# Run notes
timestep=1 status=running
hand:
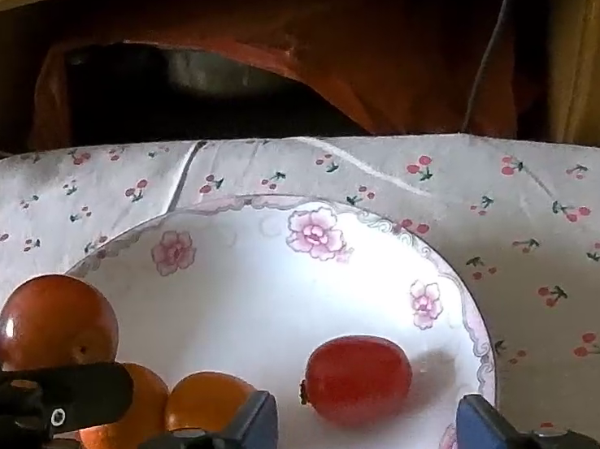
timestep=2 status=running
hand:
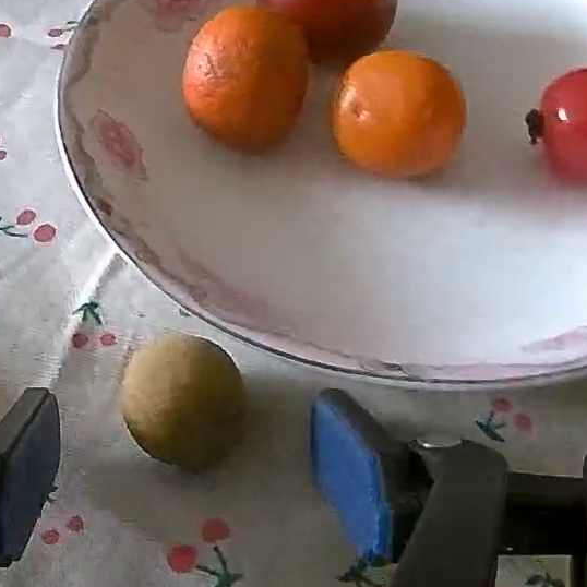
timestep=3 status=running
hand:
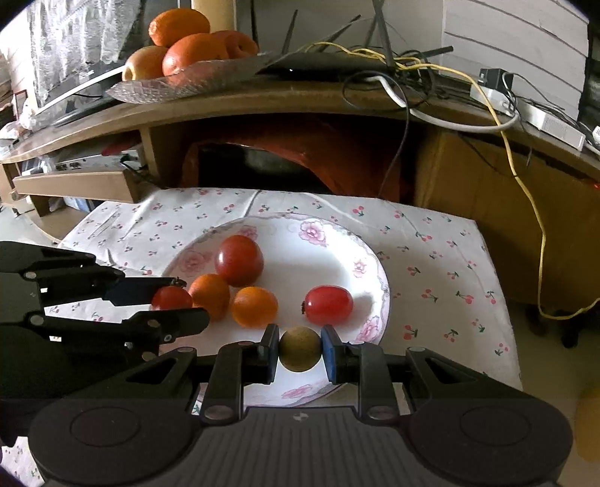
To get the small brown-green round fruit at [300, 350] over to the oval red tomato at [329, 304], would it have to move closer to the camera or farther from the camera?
farther
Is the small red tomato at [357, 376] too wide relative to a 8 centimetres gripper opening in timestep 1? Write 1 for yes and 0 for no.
0
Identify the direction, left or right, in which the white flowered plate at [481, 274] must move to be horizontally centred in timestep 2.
left
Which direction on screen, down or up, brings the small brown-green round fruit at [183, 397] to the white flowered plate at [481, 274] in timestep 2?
up
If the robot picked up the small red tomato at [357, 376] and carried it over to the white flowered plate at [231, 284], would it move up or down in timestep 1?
up
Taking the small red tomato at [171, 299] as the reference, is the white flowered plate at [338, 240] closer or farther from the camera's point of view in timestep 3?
farther
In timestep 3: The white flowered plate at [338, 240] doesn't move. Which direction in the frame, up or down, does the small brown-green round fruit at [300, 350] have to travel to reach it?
up
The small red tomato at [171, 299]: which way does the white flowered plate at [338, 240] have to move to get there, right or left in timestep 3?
left
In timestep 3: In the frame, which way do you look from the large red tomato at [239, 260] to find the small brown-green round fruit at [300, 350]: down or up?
down
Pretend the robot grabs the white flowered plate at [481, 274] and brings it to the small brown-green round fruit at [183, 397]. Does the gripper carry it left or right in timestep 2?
left
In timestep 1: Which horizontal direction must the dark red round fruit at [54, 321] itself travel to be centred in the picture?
right
